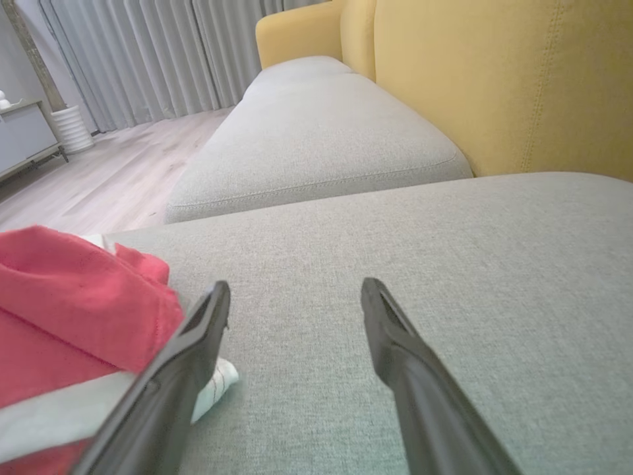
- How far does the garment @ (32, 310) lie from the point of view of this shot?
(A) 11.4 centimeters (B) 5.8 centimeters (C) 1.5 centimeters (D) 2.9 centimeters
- (A) 11.4 centimeters
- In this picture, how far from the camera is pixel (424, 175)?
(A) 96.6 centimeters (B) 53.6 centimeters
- (B) 53.6 centimeters
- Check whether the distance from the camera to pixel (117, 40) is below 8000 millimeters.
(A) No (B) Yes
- (B) Yes
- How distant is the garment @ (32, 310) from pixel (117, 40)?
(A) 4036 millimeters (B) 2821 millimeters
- (A) 4036 millimeters
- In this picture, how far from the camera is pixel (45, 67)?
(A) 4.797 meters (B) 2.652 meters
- (B) 2.652 meters
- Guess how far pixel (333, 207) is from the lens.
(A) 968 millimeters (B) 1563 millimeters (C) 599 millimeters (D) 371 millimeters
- (D) 371 millimeters
